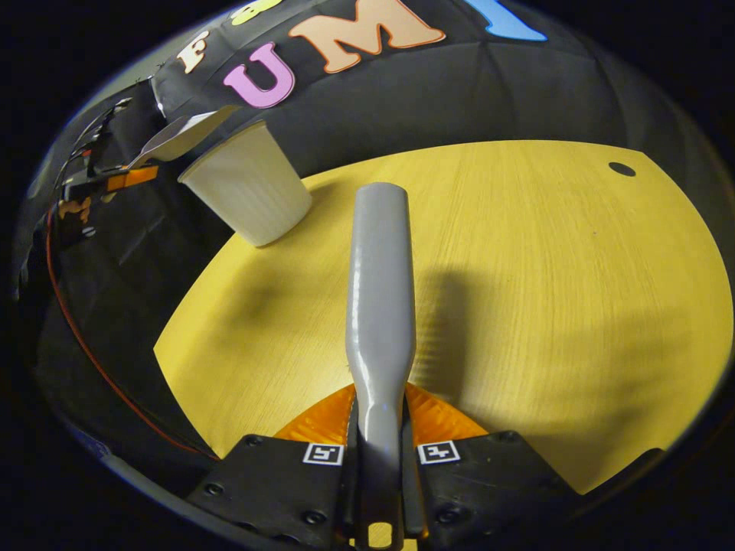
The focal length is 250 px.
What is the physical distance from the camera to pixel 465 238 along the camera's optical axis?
23.0 cm

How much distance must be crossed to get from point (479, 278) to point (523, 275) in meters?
0.04

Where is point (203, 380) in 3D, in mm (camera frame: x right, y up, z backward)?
(-235, -165, -258)

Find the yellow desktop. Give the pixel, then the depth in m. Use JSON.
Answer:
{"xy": [539, 291], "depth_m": 0.163}

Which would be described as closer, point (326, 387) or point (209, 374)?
point (326, 387)

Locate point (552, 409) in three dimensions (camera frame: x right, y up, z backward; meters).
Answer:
(0.121, -0.101, -0.103)

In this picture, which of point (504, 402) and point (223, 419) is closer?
point (504, 402)

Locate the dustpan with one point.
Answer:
(184, 134)

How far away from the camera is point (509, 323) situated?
15.9cm

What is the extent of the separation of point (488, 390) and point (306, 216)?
39.5 centimetres

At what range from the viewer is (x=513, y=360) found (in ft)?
0.46

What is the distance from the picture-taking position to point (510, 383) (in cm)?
13.0

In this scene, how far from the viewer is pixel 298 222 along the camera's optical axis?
41.0 cm

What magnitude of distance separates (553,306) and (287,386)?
247 mm

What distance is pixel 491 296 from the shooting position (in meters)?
0.18

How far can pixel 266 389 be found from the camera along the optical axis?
0.690ft

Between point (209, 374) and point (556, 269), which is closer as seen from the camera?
point (556, 269)

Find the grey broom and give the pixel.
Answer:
[380,305]

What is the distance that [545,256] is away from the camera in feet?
0.59

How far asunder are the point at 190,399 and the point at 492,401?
385 millimetres
